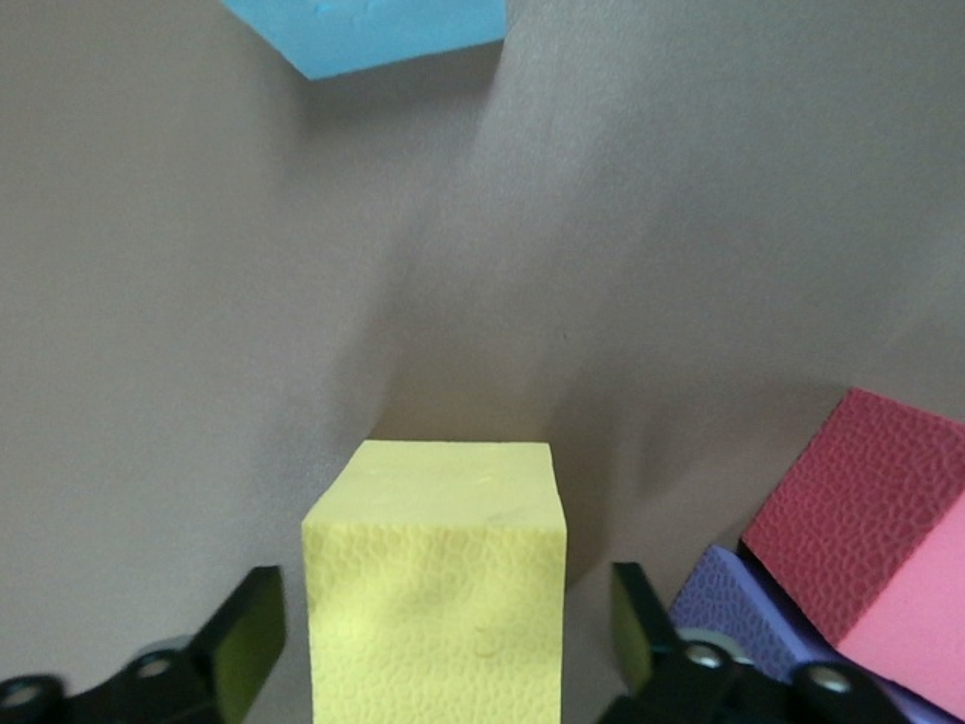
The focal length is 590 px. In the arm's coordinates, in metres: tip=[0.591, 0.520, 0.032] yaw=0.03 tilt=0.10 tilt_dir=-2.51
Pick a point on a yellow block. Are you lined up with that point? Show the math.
Yellow block: at (439, 605)
Going straight down, the gripper lands at: (447, 576)
Offset right in the image: about 0.002 m
Offset up in the image: about 0.011 m (measured in the arm's xy plane; from this camera angle, the point appears below the landing spot)
Image right, in the arm's axes = (cos(yaw), sin(yaw)) = (cos(0.03), sin(0.03)) = (1.000, 0.030)
Image up, in the arm's axes = (-sin(yaw), cos(yaw)) = (-0.030, 1.000)
Move = offset right * image right + offset up * image up = 0.002 * (1.000, 0.030) + 0.011 * (-0.030, 1.000) = (0.002, 0.011) m
Goal = tip + move = (0.591, 0.520) + (0.002, 0.011) = (0.593, 0.531) m
Distance to move = sqrt(0.002^2 + 0.011^2) = 0.011 m
Lined up (within 0.02 m)? 0.011 < 0.02, so yes
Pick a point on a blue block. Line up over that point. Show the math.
Blue block: at (379, 30)
Going straight down, the gripper lands at: (447, 576)
Offset right in the image: about -0.016 m
Offset up in the image: about 0.146 m
Image right, in the arm's axes = (cos(yaw), sin(yaw)) = (cos(0.03), sin(0.03)) = (1.000, 0.030)
Image up, in the arm's axes = (-sin(yaw), cos(yaw)) = (-0.030, 1.000)
Move = offset right * image right + offset up * image up = -0.016 * (1.000, 0.030) + 0.146 * (-0.030, 1.000) = (-0.020, 0.146) m
Goal = tip + move = (0.591, 0.520) + (-0.020, 0.146) = (0.571, 0.666) m
Distance to move = sqrt((-0.020)^2 + 0.146^2) = 0.147 m
Lined up before the move (within 0.02 m)? 0.147 >= 0.02, so no
